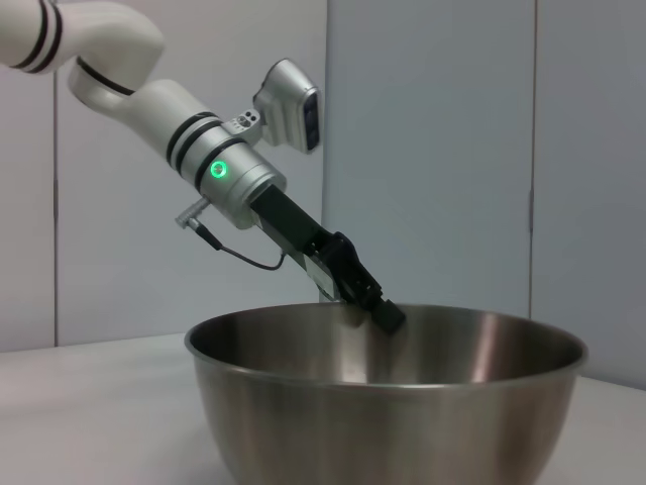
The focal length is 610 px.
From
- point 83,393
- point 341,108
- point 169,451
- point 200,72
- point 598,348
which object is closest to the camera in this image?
point 169,451

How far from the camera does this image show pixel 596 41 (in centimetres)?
65.4

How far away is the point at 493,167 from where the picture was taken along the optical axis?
2.484 ft

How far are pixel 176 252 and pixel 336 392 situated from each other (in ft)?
2.124

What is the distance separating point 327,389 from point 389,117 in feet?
2.287

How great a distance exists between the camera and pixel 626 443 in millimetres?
469

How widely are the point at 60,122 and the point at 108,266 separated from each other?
7.40 inches

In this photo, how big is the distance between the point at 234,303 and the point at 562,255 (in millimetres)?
471

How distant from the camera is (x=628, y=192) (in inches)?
24.79

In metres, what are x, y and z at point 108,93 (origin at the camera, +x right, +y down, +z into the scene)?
(-0.184, -0.125, 0.512)

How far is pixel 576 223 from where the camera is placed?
0.674 m

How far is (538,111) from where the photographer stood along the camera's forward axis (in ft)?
2.327

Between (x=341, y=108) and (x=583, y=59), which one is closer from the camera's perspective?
(x=583, y=59)

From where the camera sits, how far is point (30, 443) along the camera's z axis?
439 mm

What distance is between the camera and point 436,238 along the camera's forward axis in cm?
83.0

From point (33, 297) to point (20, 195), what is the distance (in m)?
0.124

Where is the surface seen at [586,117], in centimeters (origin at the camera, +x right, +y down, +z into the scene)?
(27.6, -13.6, 66.3)

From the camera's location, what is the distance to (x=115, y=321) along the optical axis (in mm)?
810

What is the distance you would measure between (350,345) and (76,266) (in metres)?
0.469

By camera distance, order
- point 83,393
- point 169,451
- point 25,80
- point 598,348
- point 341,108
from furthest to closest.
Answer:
point 341,108
point 25,80
point 598,348
point 83,393
point 169,451

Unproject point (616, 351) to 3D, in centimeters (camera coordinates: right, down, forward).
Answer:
(29.9, 11.2, 64.4)

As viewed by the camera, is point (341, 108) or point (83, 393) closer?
point (83, 393)

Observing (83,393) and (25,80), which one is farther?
(25,80)
